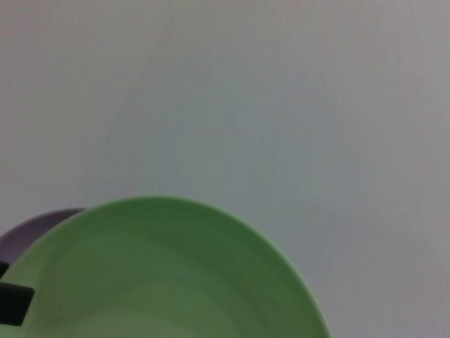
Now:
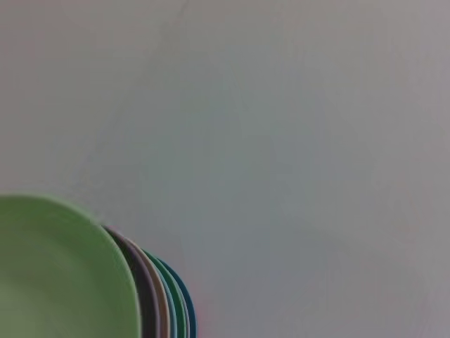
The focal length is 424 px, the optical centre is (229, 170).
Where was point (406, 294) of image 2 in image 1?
[429, 270]
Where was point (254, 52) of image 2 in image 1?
[266, 28]
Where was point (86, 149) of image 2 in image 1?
[99, 136]
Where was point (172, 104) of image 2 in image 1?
[184, 86]
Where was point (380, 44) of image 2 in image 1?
[396, 13]
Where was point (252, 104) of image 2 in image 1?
[266, 83]
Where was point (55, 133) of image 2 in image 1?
[67, 121]
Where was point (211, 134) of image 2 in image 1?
[225, 116]
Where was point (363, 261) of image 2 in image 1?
[384, 238]
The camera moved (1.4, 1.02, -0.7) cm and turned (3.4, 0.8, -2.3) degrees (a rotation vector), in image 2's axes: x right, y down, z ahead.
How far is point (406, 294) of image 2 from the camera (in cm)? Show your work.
Match in image 1: (429, 270)
Lens distortion: small
With the camera's turn undone = (429, 270) rotated by (-3.4, -0.8, 2.3) degrees = (420, 304)
Shift in x = 420 − 406 = 14 px
Pixels from centre = 420 − 229 = 191 px
Depth = (focal length × move right − pixels from centre × move ahead) / shift = (424 × 1.4 − 191 × (-0.7)) / 14 = (593.6 − (-133.7)) / 14 = 727.3 / 14 = 51.9 cm
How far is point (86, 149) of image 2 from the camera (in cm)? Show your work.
Match in image 1: (99, 136)
Lens distortion: small
With the camera's turn undone = (99, 136) rotated by (-3.4, -0.8, 2.3) degrees = (94, 156)
Shift in x = 94 − 86 = 8 px, too small to triangulate
Estimated depth ≈ 59.1 cm
